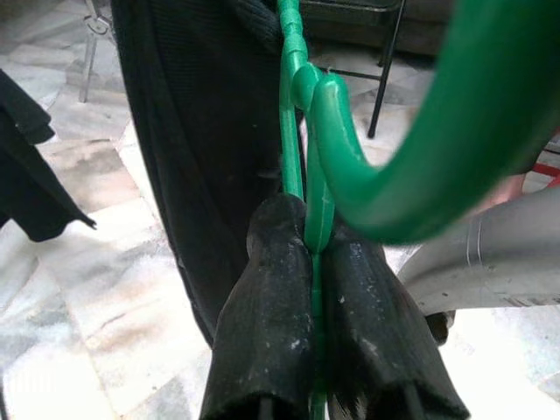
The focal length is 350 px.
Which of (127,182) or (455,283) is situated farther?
(127,182)

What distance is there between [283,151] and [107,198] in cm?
102.6

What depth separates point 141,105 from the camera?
12.3cm

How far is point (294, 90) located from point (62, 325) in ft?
3.042

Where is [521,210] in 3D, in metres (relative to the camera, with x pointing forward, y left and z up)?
(0.290, -0.201, 0.002)

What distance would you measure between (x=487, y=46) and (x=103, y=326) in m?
0.924

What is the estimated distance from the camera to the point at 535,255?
273mm

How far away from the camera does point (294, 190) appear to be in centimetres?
10.2

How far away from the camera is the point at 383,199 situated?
2.67 inches

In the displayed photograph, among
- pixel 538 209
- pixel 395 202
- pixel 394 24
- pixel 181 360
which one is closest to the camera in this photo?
pixel 395 202

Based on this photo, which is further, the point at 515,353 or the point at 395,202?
the point at 515,353

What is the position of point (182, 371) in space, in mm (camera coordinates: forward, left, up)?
(759, 210, -345)

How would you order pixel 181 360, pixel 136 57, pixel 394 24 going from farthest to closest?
pixel 394 24 > pixel 181 360 > pixel 136 57

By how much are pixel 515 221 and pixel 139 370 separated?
76.4 centimetres

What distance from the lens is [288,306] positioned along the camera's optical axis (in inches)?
2.43

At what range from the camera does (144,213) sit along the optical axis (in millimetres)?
980

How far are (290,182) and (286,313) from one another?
50mm

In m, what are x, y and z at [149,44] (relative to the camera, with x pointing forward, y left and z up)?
(0.111, 0.042, 0.054)

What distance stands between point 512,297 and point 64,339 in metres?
0.875

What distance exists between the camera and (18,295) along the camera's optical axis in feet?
2.788

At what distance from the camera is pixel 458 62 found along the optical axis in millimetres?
53

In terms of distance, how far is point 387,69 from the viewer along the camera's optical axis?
3.500 ft

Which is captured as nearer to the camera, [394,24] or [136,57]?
[136,57]
